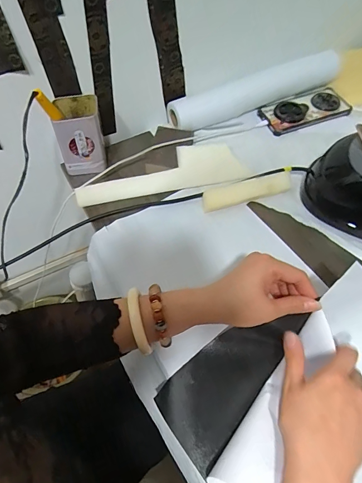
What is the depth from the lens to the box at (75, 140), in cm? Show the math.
Opposite edges: (71, 96), (85, 175)
True span across the view ≈ 13.7 cm
Span in the image = √((85 − 71)² + (175 − 96)²) = 80 px
Focal length ≈ 340 px
Distance from the camera = focal length × true span ÷ span in the image = 340 × 13.7 ÷ 80 = 58.2 cm
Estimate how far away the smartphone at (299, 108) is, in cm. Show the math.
Opposite edges: (267, 125), (346, 101)
True span across the view ≈ 16.0 cm
Span in the image = √((346 − 267)² + (125 − 101)²) = 83 px
Distance from the camera = focal length × true span ÷ span in the image = 340 × 16.0 ÷ 83 = 65.5 cm
